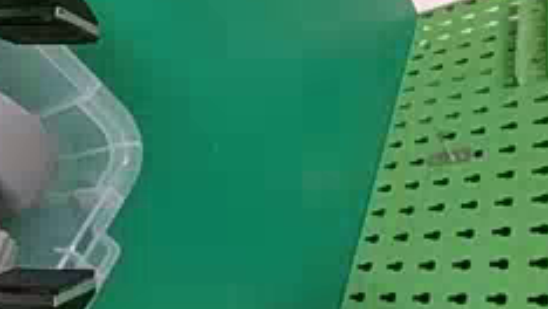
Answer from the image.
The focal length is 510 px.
From this vantage point, how far off is pixel x=167, y=97 in centimeters?
Answer: Around 54.2 cm.
How much depth separates pixel x=186, y=244 from pixel x=382, y=29 in centimeters?
Answer: Around 44.6 cm.
depth from camera for pixel x=474, y=92
Give it in centimeters.
Answer: Around 87.5 cm.
How far apart, point to point, are pixel x=382, y=29 and pixel x=518, y=106 in centimeters?
Answer: Around 31.2 cm.
